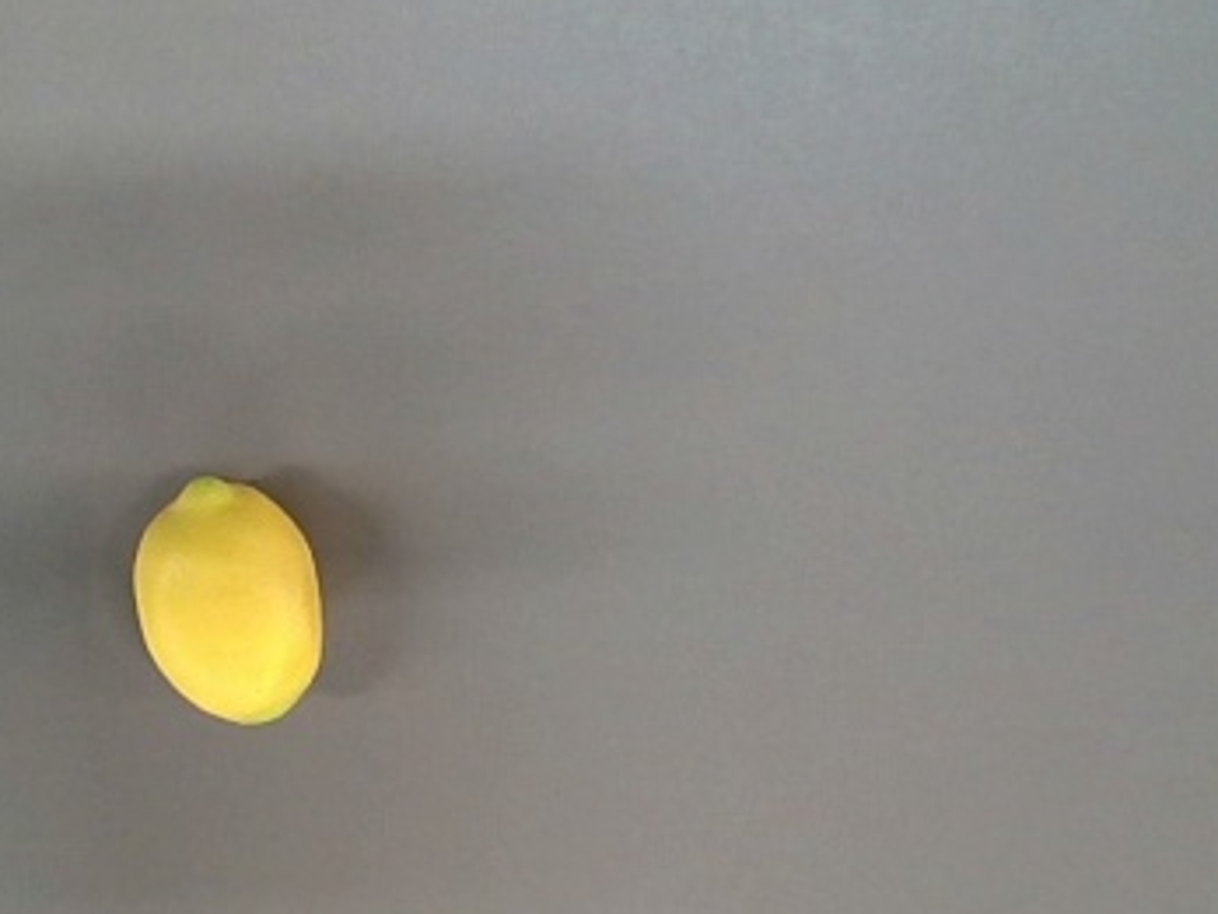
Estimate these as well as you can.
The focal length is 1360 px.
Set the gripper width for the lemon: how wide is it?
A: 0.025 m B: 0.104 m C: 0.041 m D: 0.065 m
D
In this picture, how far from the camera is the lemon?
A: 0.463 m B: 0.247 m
A
